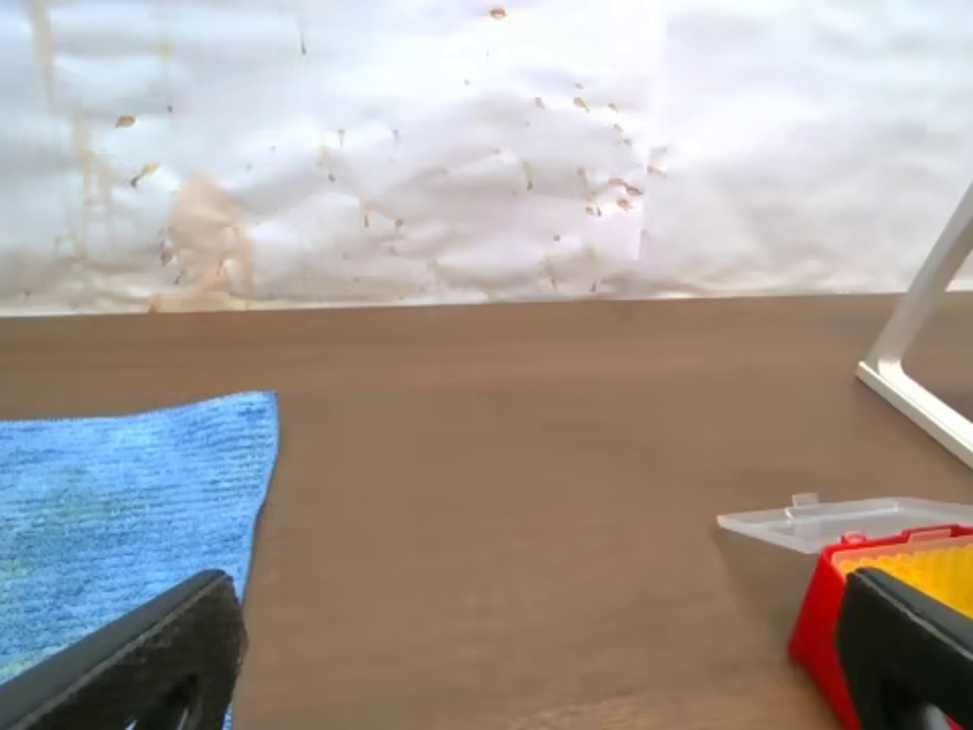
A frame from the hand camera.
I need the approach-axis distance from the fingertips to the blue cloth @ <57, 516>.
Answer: 19 centimeters
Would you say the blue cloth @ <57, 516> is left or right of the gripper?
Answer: Left
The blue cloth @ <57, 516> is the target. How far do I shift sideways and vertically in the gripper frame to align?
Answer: Left 26 centimeters; down 15 centimeters
